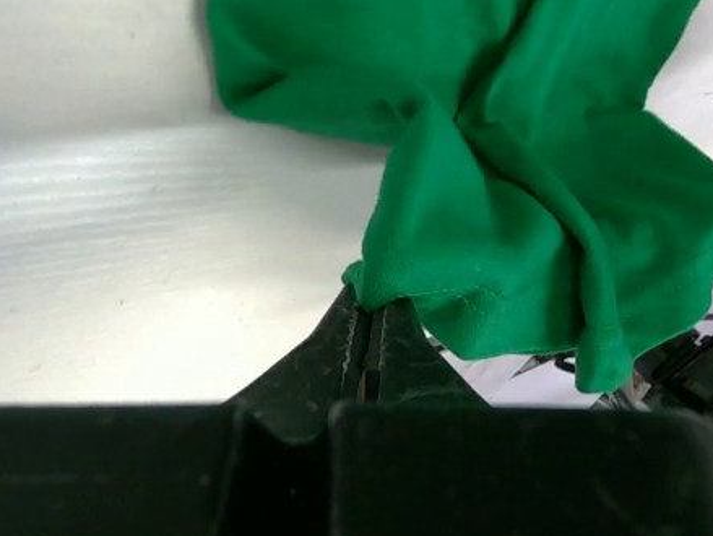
farther from camera: point 374,132 than point 707,151?
No.
depth check: point 661,275 vs point 129,93, which is farther
Point 661,275.
Given 4.2 in, is point 46,244 nearer the camera than that?
No.
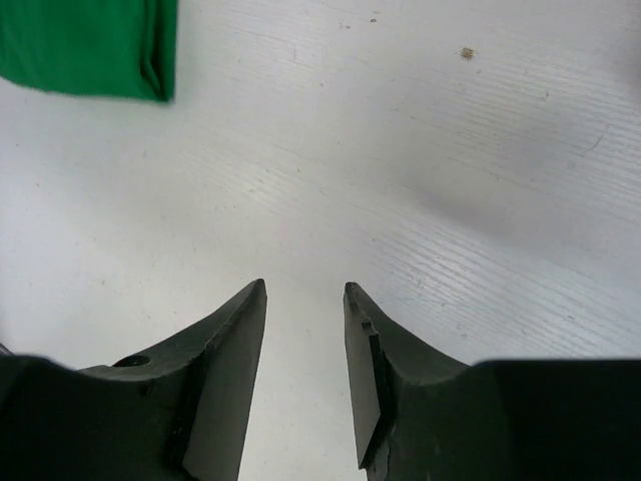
farther from camera: point 336,396 than point 450,159?
Yes.
depth check: point 88,273 vs point 86,72, which is farther
Point 88,273.
Given 0.7 in, is point 464,434 nearer the camera than that?
No.
